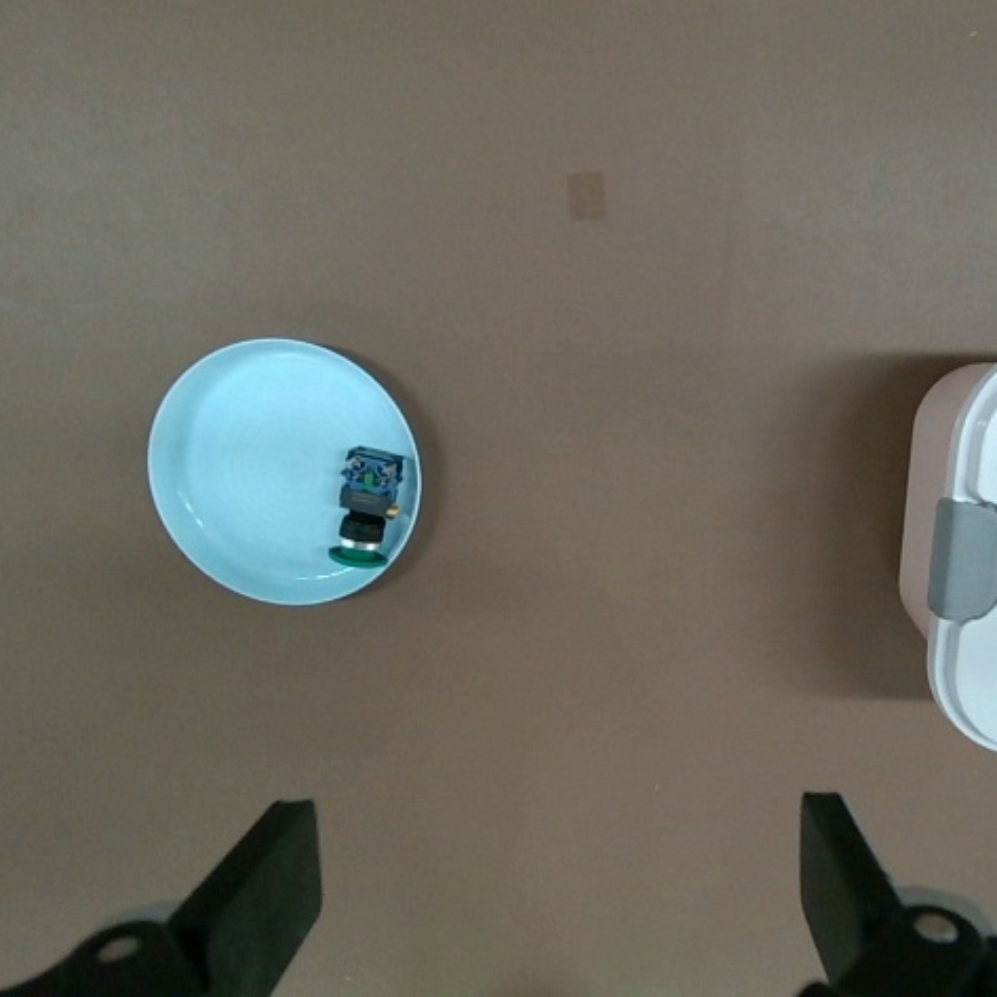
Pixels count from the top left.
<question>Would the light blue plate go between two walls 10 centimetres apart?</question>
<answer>no</answer>
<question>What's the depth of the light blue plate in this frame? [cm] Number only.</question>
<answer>56.3</answer>
